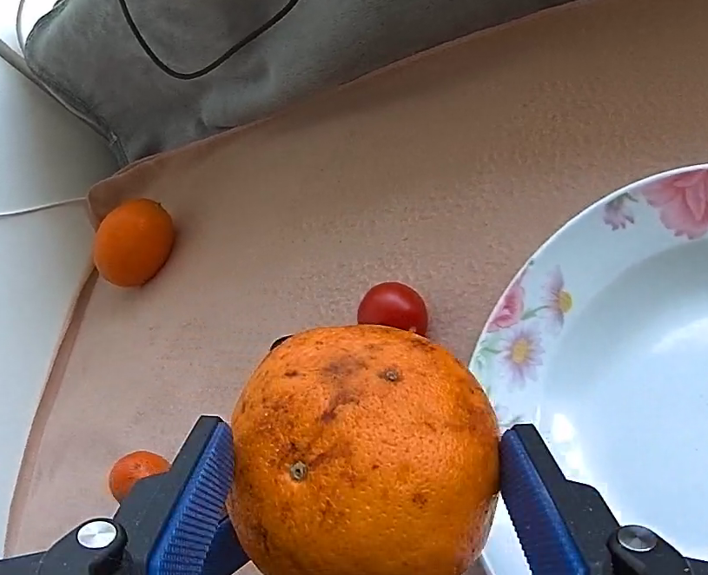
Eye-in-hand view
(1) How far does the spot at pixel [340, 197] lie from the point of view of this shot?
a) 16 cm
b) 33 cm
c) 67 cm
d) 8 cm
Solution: b)
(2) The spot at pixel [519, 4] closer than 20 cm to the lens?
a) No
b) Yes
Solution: a)
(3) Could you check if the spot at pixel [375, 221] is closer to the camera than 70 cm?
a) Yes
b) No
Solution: a)
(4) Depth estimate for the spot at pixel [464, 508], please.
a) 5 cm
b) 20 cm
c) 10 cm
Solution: c)
